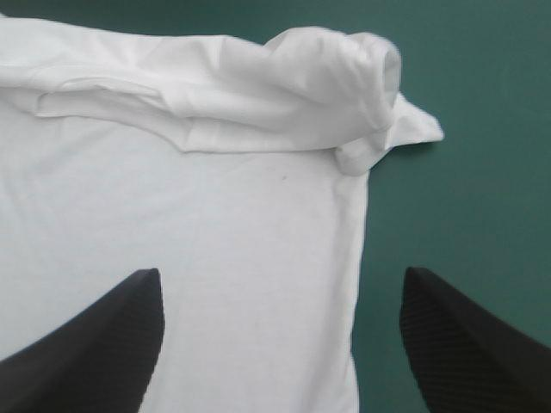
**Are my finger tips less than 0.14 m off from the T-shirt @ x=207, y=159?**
no

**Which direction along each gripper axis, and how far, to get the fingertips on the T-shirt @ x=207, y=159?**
left by 0.059 m; down by 0.034 m; forward by 0.245 m

